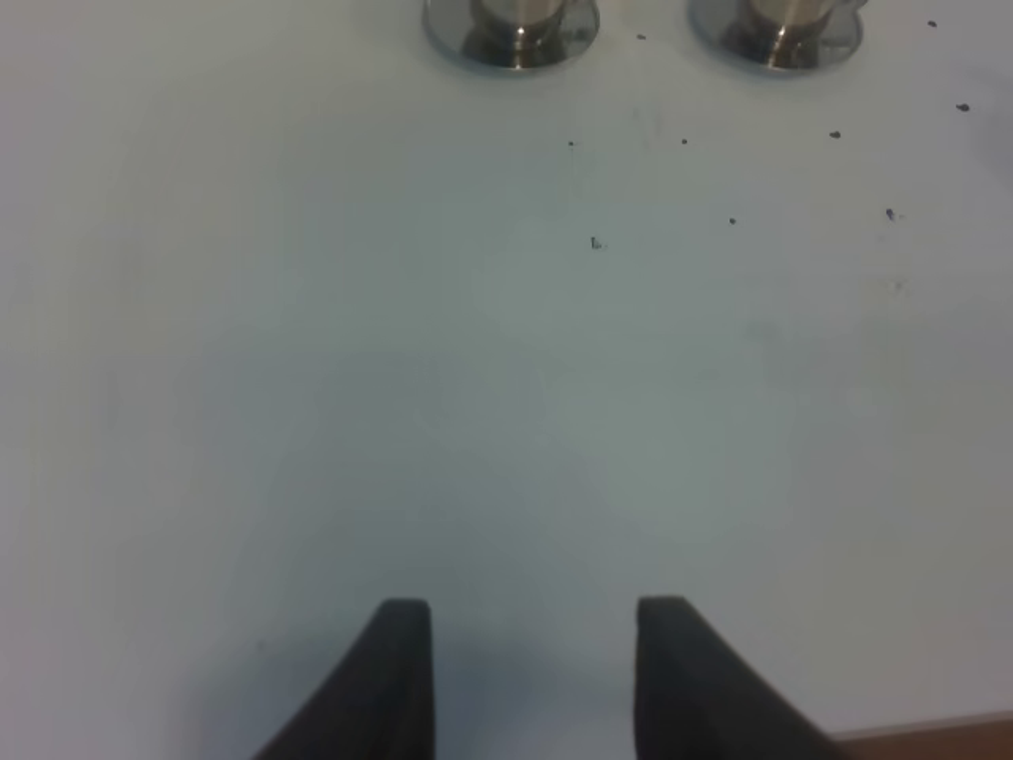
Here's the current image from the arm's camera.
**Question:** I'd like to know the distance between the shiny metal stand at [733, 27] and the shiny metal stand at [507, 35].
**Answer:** about 13 centimetres

